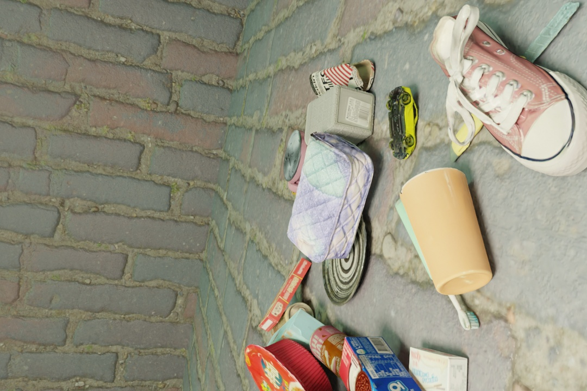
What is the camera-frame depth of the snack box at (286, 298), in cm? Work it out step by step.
Opposite edges: (306, 258), (264, 330)
Actual size across the line of sight ≈ 17.3 cm
Size in the image = √((306 - 264)² + (330 - 258)²) = 83 px
Focal length ≈ 500 px
Depth = focal length · actual size / size in the image = 500 · 17.3 / 83 = 104.2 cm
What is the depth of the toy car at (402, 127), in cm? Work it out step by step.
Opposite edges: (400, 86), (406, 159)
Actual size across the line of sight ≈ 10.6 cm
Size in the image = √((406 - 400)² + (159 - 86)²) = 73 px
Depth = focal length · actual size / size in the image = 500 · 10.6 / 73 = 72.6 cm
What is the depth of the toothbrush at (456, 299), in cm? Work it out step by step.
Opposite edges: (395, 206), (475, 329)
Actual size across the line of sight ≈ 17.8 cm
Size in the image = √((475 - 395)² + (329 - 206)²) = 147 px
Depth = focal length · actual size / size in the image = 500 · 17.8 / 147 = 60.5 cm
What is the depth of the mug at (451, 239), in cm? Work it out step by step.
Opposite edges: (428, 170), (464, 293)
Actual size across the line of sight ≈ 14.1 cm
Size in the image = √((464 - 428)² + (293 - 170)²) = 128 px
Depth = focal length · actual size / size in the image = 500 · 14.1 / 128 = 55.1 cm
